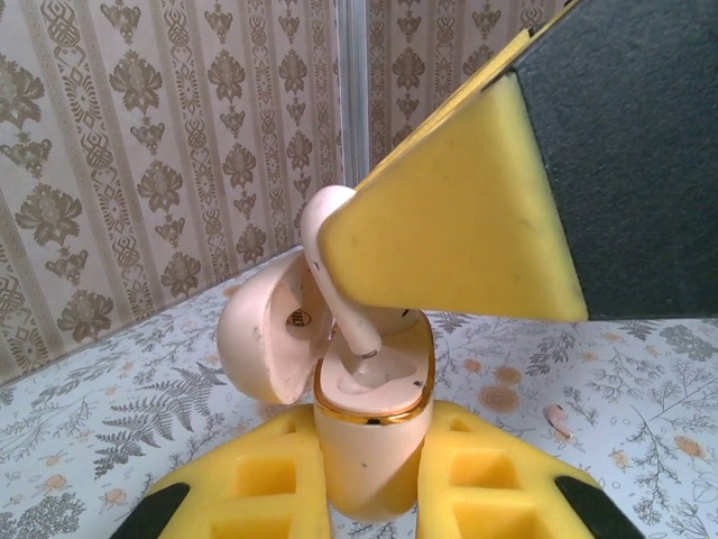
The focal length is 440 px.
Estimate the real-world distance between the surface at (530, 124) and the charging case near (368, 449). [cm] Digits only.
5.8
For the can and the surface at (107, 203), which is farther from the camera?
no can in this image
